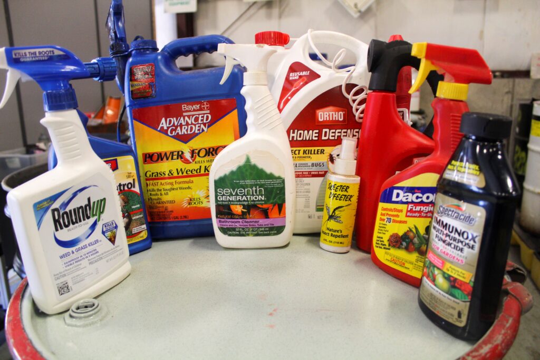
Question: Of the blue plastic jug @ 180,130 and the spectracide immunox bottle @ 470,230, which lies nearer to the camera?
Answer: spectracide immunox bottle

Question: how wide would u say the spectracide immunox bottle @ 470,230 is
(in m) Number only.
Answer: 0.075

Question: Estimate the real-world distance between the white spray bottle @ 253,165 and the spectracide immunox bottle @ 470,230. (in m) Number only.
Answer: 0.278

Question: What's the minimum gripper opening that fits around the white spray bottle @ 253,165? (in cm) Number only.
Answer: 10.4

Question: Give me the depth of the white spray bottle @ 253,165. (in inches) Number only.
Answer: 23.8

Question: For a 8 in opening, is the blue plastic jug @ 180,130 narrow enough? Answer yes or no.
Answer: Yes

